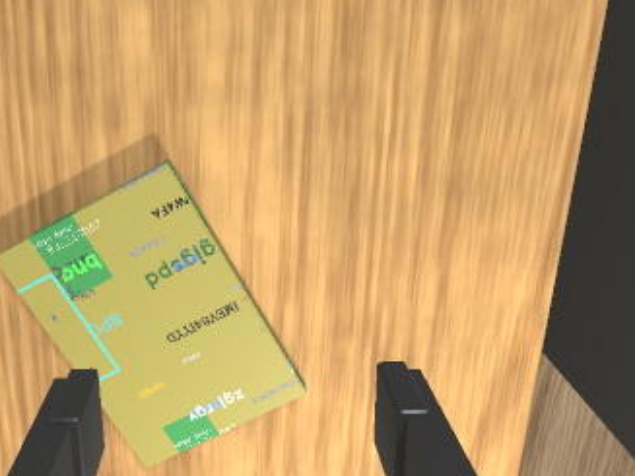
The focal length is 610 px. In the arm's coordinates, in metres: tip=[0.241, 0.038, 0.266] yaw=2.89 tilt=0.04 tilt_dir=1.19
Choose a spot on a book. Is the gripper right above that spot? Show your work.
Book: at (154, 315)
Going straight down, the gripper lands at: (235, 149)
Error right in the image ≈ -0.056 m
Error up in the image ≈ -0.112 m
Image right, in the arm's axes = (cos(yaw), sin(yaw)) = (cos(2.89), sin(2.89)) = (-0.969, 0.249)
Image up, in the arm's axes = (-sin(yaw), cos(yaw)) = (-0.249, -0.969)
Move = error right · image right + error up · image up = -0.056 · (-0.969, 0.249) + (-0.112) · (-0.249, -0.969) = (0.082, 0.095) m
New position = tip + move = (0.241, 0.038) + (0.082, 0.095) = (0.323, 0.133) m
Distance to move = √(0.082² + 0.095²) = 0.125 m
Lined up (within 0.02 m)? 0.125 ≥ 0.02, so no
